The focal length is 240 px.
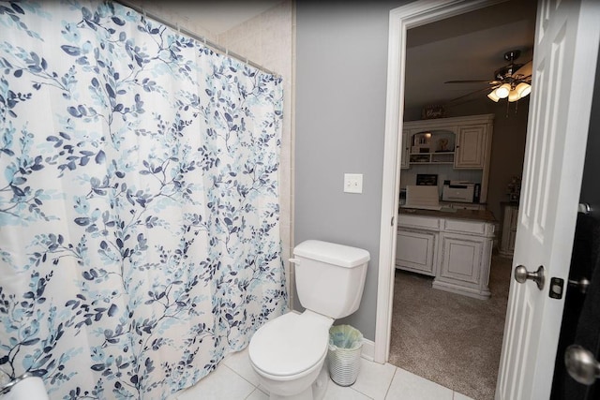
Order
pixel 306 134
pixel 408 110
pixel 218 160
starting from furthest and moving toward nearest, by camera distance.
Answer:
pixel 408 110, pixel 306 134, pixel 218 160

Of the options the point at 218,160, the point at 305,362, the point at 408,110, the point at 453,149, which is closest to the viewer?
the point at 305,362

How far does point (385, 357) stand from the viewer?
150 cm

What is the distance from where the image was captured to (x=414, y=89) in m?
3.18

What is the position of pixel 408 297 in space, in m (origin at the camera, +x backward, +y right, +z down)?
(-2.28, 1.04, 0.94)

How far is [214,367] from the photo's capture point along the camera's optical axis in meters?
1.44

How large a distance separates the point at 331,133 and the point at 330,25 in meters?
0.65

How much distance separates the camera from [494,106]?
3.53 metres

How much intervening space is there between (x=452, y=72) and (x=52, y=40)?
3.30 metres

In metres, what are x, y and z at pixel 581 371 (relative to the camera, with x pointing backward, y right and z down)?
(-0.43, 0.51, 0.31)

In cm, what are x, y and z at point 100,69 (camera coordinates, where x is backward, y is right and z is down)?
(-92, -78, -51)

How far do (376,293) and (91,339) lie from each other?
1436 mm

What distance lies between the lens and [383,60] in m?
1.33

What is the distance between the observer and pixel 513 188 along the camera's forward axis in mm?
3439

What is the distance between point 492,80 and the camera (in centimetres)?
255

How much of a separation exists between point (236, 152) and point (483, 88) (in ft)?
11.1

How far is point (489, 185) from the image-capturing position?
3.66 metres

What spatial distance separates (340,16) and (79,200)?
5.36 feet

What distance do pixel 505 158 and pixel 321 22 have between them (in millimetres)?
3617

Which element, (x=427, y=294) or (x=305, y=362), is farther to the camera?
(x=427, y=294)

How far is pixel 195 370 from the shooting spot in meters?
1.35

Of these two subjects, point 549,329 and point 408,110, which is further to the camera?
point 408,110

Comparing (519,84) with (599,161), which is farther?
(519,84)
